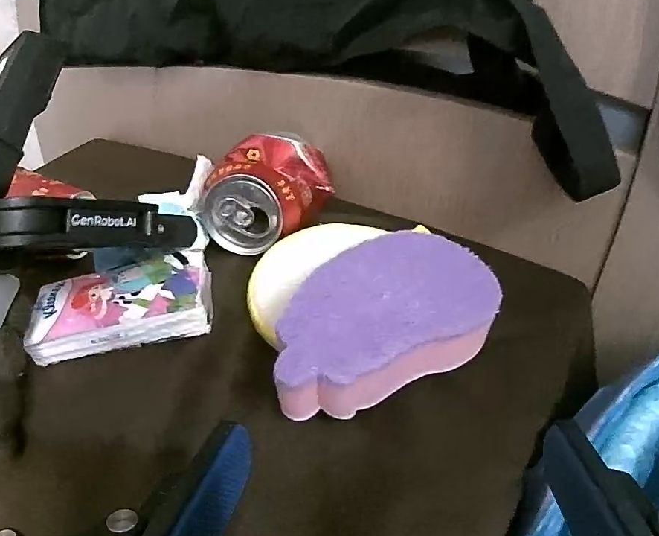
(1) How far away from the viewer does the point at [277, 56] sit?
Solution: 0.318 m
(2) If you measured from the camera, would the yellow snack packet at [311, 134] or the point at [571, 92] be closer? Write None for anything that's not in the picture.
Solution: None
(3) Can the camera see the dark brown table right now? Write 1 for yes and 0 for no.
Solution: 1
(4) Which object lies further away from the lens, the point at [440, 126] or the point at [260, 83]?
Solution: The point at [260, 83]
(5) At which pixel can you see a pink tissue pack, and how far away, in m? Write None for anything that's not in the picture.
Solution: [126, 311], 0.222 m
